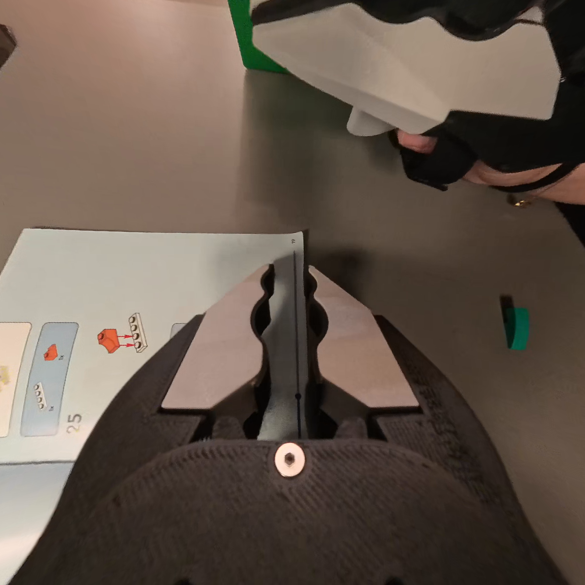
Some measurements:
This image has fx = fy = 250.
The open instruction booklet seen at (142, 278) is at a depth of 0.15 m.
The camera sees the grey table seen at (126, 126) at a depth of 0.18 m.
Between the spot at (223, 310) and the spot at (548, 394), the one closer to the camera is the spot at (223, 310).
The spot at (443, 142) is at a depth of 0.10 m.
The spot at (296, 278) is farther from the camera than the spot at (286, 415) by 0.02 m.
